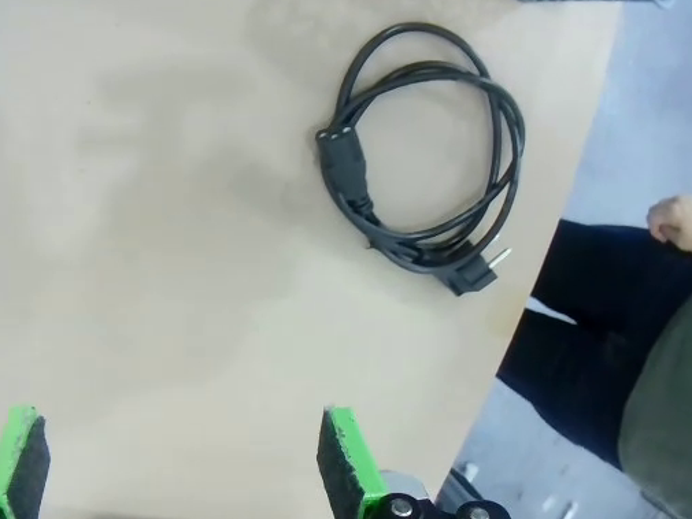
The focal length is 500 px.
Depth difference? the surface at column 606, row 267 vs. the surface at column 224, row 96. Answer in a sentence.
I'd say 42.5 centimeters.
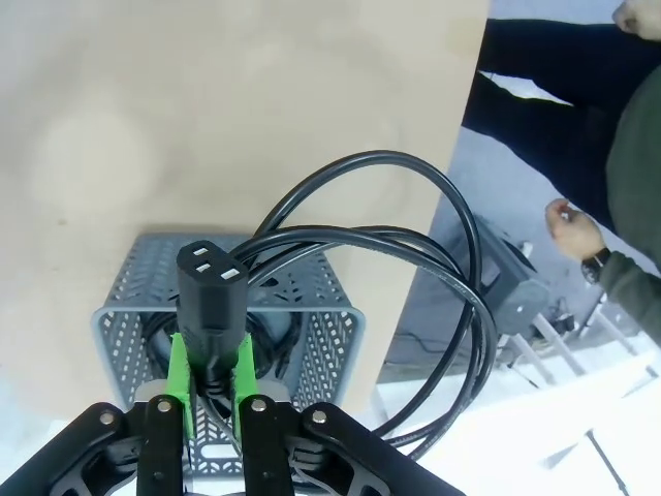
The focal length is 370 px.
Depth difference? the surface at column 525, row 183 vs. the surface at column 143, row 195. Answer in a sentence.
I'd say 116.9 centimeters.
